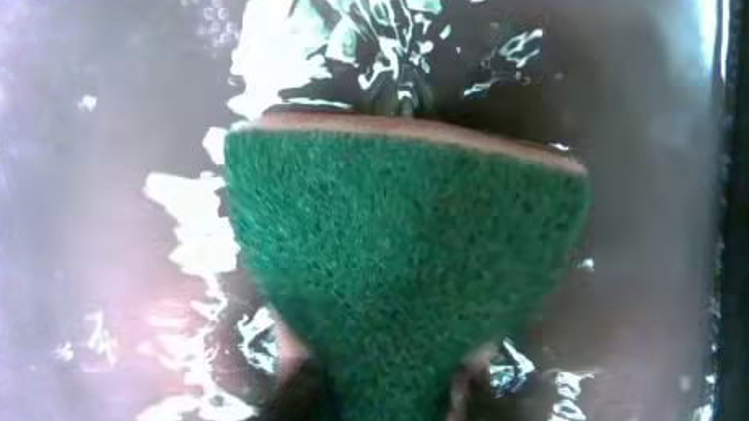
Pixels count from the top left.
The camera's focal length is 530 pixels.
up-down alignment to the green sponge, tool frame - 33 millimetres up
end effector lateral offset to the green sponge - 4 millimetres right
